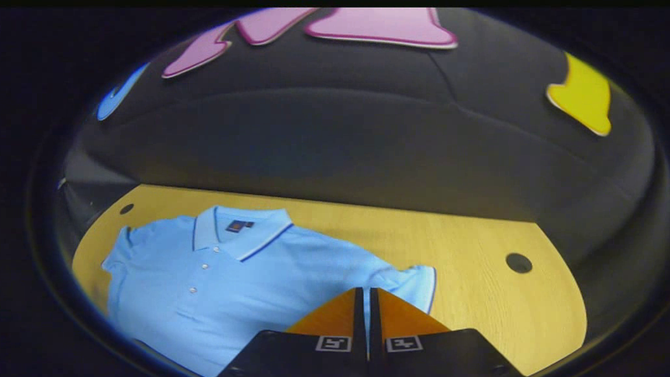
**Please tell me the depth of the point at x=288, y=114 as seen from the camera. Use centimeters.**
Maybe 27.3 cm.

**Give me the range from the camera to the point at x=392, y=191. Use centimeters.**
It's roughly 34.3 cm from the lens.

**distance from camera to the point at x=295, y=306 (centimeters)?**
Somewhere near 19.4 cm.

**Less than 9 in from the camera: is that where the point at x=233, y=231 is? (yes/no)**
No.

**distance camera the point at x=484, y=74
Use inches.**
6.9 in from the camera.

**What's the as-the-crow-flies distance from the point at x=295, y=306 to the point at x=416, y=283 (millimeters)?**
I'd say 151 mm.

